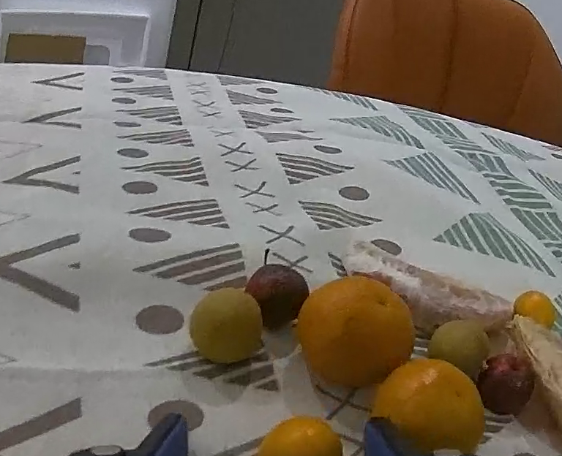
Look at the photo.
Prompt: Estimate the distance from the camera to the point at (47,259).
[A] 6 inches
[B] 8 inches
[C] 11 inches
[D] 4 inches
Response: [B] 8 inches

Prompt: How much distance separates the camera from the point at (282,51)?
[A] 63 inches
[B] 123 inches
[C] 17 inches
[D] 33 inches
Response: [A] 63 inches

Prompt: Which sits closer to the camera, the point at (4,306) or the point at (293,140), in this frame?
[A] the point at (4,306)
[B] the point at (293,140)
Response: [A] the point at (4,306)

Prompt: Can you see whether the point at (183,379) or the point at (96,268) is farther from the camera?
[A] the point at (96,268)
[B] the point at (183,379)
Response: [A] the point at (96,268)

Prompt: What depth would a depth sensor at the camera report for the point at (175,238)?
[A] 20 inches
[B] 9 inches
[C] 42 inches
[D] 4 inches
Response: [B] 9 inches

